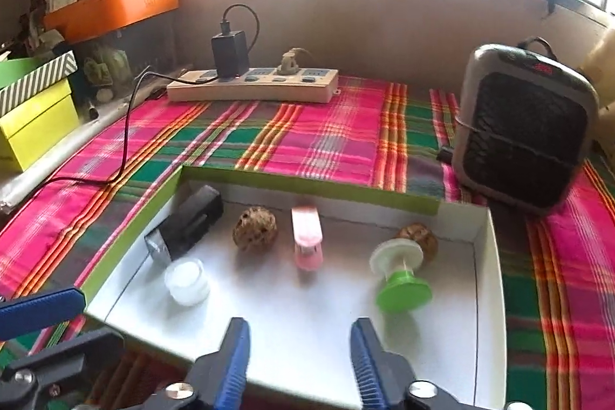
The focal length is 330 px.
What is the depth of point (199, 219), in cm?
23.0
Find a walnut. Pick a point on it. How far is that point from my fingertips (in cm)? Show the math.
Where the fingertips would meet: at (299, 335), depth ≈ 12.9 cm
Walnut: at (255, 231), depth ≈ 21.5 cm
Forward = object depth - fingertip depth = 21.5 - 12.9 = 8.6 cm
Right of the fingertips ≈ -2.8 cm
Down from the fingertips ≈ -4.5 cm
Total distance = √(forward² + right² + down²) = √(8.6² + (-2.8)² + (-4.5)²) = 10.1 cm
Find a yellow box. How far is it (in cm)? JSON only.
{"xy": [31, 129], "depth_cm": 36.4}
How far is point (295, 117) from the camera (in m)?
0.379
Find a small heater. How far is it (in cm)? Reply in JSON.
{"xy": [525, 119], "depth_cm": 19.4}
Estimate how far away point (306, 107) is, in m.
0.395
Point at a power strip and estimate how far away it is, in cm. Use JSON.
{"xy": [261, 82], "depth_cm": 40.9}
